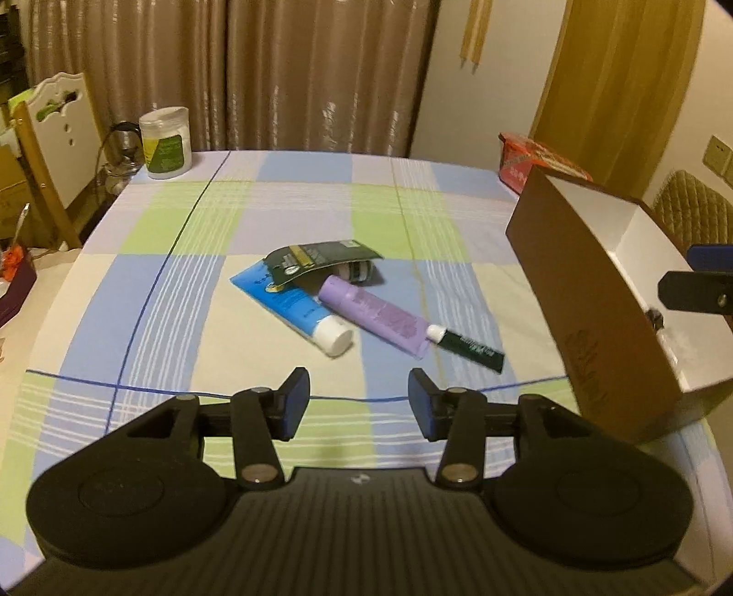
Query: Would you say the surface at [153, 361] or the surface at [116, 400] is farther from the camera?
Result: the surface at [153, 361]
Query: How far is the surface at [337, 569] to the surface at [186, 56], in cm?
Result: approximately 156.2 centimeters
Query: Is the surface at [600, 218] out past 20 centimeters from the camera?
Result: yes
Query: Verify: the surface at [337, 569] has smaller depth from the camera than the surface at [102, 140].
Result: yes
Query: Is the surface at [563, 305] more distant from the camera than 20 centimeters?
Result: yes
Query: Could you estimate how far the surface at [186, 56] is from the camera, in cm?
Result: approximately 100.7 centimeters
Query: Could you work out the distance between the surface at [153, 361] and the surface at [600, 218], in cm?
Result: approximately 61.9 centimeters
